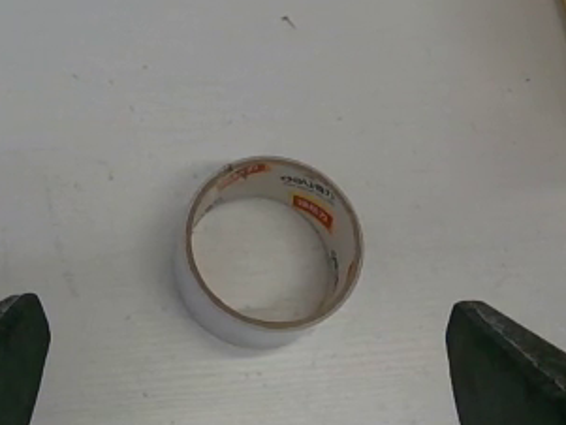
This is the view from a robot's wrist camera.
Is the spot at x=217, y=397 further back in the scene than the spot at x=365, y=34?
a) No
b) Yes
a
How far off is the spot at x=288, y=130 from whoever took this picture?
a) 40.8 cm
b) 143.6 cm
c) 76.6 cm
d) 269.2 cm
a
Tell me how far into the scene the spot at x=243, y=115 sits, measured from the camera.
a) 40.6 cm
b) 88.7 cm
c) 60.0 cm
a
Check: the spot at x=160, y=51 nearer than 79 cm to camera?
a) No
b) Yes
b
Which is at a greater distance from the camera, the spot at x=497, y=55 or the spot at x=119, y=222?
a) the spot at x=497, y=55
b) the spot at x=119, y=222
a
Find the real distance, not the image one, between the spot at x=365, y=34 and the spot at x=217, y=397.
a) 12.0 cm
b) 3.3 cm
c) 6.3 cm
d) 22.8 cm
d
